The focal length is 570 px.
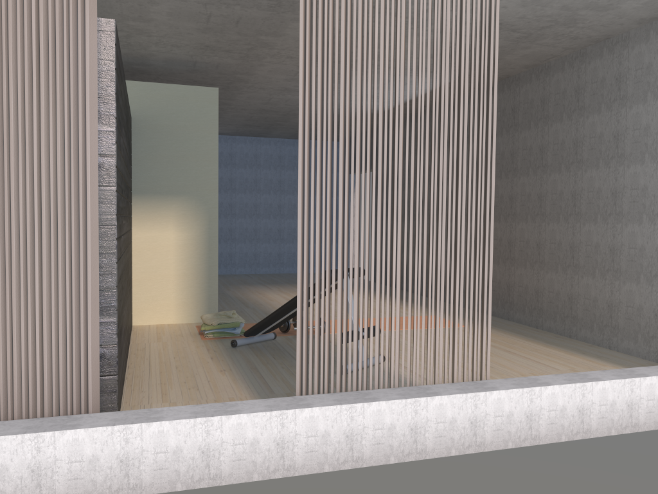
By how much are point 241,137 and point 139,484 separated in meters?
9.58

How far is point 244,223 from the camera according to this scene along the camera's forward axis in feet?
37.7

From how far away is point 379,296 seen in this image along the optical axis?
2.93 metres

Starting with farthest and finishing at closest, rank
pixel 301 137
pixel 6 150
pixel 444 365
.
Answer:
pixel 444 365, pixel 301 137, pixel 6 150

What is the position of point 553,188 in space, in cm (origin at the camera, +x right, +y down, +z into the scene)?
(228, -60, 578)

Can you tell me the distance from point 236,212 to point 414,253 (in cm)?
420

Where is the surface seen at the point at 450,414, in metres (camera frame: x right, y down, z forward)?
(0.60, 0.83, 2.84)

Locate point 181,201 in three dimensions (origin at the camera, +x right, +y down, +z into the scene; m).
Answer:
(-1.56, -0.49, 6.02)

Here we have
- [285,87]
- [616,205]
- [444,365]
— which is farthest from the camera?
[285,87]

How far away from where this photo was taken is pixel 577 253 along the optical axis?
17.9ft

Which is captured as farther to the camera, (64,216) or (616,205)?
(616,205)

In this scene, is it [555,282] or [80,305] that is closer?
[80,305]

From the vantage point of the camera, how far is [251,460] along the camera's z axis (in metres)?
2.55

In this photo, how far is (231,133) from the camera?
11.0 m

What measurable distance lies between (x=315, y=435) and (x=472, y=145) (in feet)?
17.7

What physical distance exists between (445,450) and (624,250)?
3023mm

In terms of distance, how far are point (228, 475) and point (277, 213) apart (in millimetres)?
9355

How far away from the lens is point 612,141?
504 centimetres

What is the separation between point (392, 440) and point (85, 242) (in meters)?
1.70

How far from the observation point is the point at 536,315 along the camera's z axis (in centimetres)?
604

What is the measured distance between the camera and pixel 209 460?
8.17ft

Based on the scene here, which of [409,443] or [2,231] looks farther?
[409,443]

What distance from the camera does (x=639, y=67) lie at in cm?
476
